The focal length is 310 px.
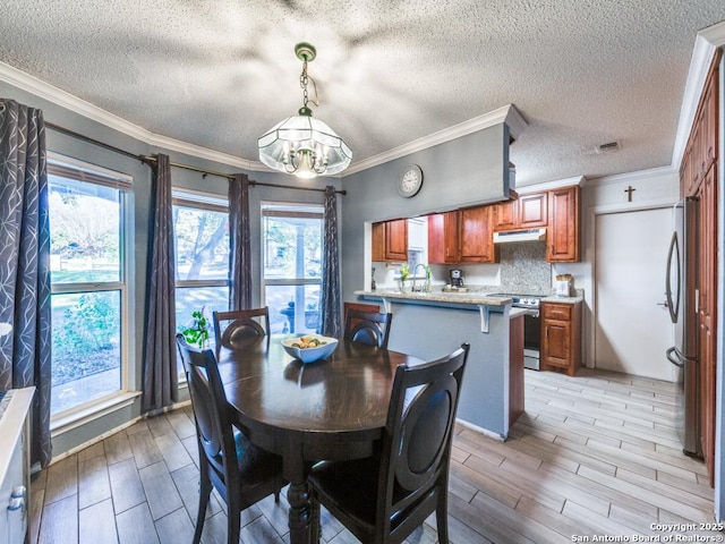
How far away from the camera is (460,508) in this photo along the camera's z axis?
66.1 inches

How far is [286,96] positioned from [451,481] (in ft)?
8.82

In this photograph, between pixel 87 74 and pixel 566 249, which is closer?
pixel 87 74

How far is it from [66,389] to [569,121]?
4.27 meters

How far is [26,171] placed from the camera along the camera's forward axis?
6.11 feet

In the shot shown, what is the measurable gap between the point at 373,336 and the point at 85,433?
220cm

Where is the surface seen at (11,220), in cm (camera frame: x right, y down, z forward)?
(-202, -30, 179)

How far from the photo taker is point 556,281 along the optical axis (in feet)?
13.8

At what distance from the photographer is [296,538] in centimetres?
113

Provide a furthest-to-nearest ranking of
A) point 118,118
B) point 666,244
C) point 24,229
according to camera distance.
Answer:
point 666,244 > point 118,118 > point 24,229

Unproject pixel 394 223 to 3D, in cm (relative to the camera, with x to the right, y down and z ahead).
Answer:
(40, -60, 390)

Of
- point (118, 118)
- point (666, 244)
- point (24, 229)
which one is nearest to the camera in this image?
point (24, 229)

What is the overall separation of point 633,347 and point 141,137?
18.6 ft

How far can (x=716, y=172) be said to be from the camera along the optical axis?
5.38 ft

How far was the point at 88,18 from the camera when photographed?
146 centimetres

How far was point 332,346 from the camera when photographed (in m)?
1.83

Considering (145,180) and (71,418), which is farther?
(145,180)

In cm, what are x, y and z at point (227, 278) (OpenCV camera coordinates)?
(-139, 6, 319)

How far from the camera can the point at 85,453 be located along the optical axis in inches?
85.2

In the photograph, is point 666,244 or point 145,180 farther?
point 666,244

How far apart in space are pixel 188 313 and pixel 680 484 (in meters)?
3.90

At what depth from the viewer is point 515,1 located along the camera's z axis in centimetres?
135

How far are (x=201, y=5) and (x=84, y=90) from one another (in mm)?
1315
